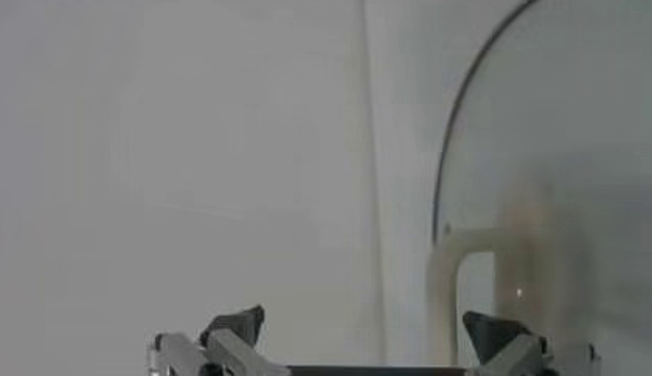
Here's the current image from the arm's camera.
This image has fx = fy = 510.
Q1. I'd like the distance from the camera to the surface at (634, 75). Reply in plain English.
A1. Looks like 0.185 m.

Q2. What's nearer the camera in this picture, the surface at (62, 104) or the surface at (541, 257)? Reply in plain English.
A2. That's the surface at (541, 257).

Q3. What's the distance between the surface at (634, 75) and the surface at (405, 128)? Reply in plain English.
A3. approx 0.230 m

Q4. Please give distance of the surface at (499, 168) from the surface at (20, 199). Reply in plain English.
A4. Roughly 0.390 m.

